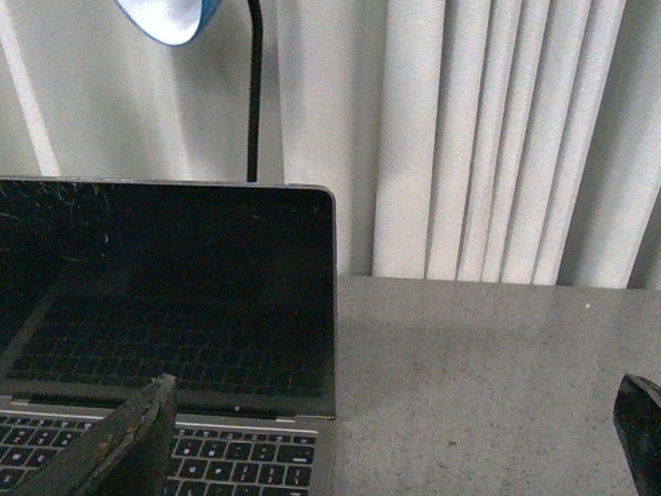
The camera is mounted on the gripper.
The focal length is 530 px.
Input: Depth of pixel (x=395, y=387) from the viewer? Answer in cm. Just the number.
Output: 46.6
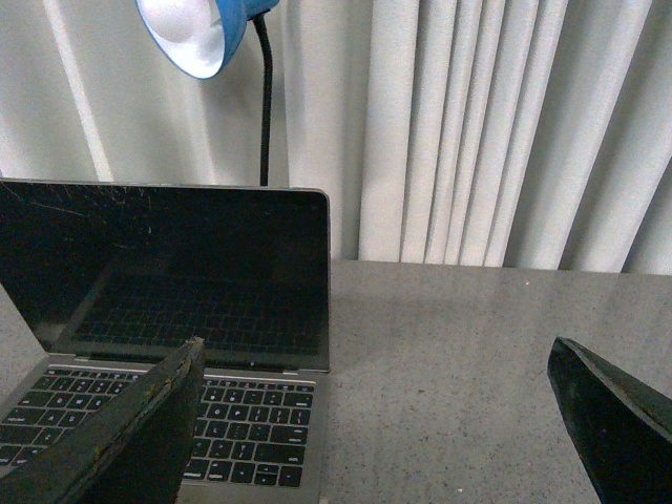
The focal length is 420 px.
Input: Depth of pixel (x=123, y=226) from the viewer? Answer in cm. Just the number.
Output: 32.3
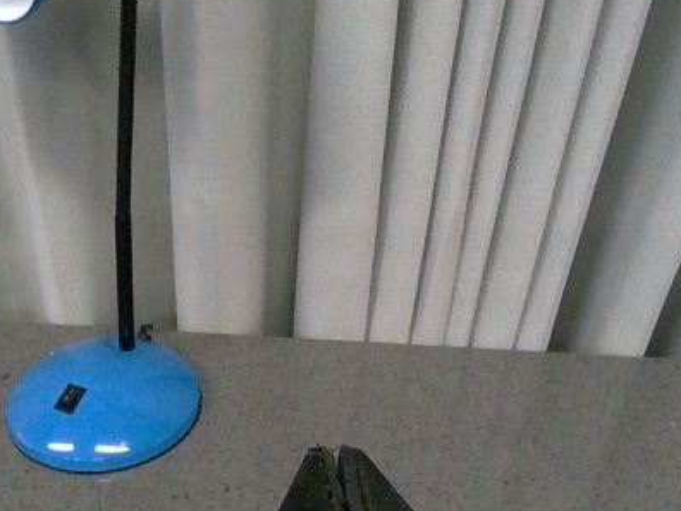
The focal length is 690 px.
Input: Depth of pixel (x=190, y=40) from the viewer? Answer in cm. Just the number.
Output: 45.5
